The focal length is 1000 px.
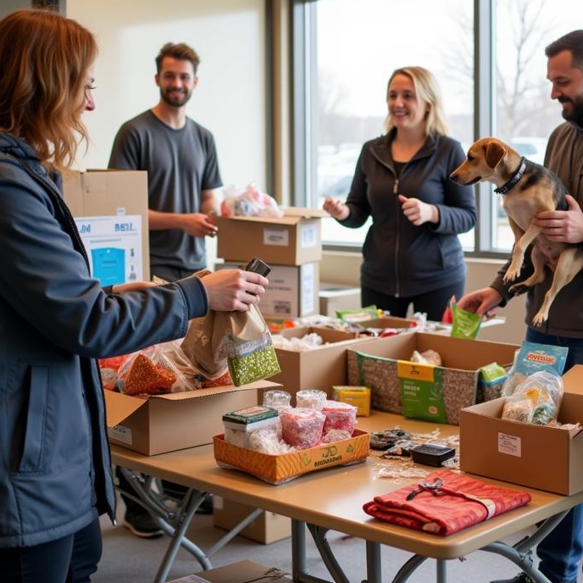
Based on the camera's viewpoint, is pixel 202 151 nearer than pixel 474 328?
No

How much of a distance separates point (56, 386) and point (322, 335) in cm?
138

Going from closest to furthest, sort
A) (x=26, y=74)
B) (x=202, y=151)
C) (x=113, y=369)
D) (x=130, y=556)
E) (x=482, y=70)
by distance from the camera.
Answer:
(x=26, y=74) < (x=113, y=369) < (x=130, y=556) < (x=202, y=151) < (x=482, y=70)

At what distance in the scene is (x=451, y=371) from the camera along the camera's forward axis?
2.47 m

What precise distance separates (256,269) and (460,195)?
6.14 feet

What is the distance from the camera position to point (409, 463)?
7.21ft

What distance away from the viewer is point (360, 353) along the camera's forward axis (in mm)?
2682

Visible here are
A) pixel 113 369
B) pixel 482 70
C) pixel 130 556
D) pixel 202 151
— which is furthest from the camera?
pixel 482 70

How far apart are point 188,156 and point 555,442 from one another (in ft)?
9.03

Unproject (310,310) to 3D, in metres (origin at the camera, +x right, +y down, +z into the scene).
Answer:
(0.08, 0.08, 4.03)

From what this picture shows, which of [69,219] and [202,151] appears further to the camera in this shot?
[202,151]

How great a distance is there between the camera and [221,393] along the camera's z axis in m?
2.33

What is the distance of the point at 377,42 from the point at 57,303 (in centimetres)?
449

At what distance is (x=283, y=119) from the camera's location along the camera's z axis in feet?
20.3

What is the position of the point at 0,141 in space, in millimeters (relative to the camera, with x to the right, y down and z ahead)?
(-487, -251, 1681)

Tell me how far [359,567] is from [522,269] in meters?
1.19

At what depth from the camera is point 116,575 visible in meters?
3.38

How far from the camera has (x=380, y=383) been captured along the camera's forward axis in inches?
104

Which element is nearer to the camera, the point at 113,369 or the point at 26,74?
the point at 26,74

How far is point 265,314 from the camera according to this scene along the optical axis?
3967mm

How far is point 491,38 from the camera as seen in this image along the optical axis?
523cm

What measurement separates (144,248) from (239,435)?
172cm

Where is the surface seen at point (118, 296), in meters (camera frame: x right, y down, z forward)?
(-0.31, 0.01, 1.79)
